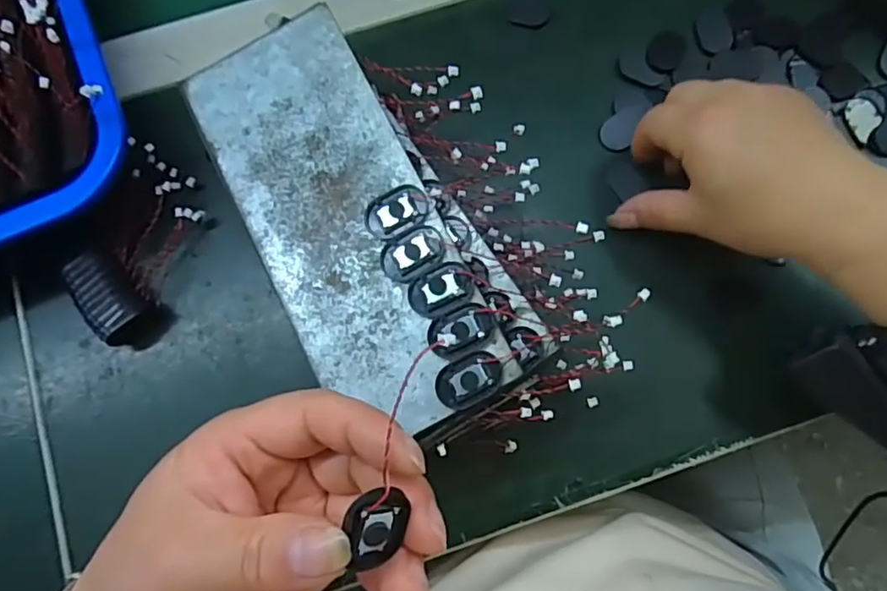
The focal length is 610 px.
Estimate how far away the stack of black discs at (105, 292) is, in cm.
32.6
